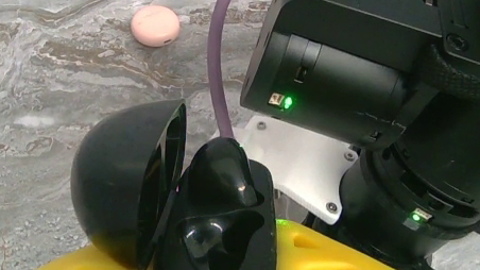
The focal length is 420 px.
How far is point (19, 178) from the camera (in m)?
0.325
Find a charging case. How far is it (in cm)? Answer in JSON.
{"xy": [213, 256], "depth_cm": 7.3}
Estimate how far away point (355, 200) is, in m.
0.208
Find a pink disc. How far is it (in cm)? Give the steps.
Position in the image: (157, 27)
Edge pixels: (131, 26), (180, 26)
Size in pixels = 180 - 131 = 49 px
True size: about 4.9 cm
Distance from the camera = focal length * true size / size in pixels = 420 * 4.9 / 49 = 42.0 cm
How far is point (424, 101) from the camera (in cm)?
14.9
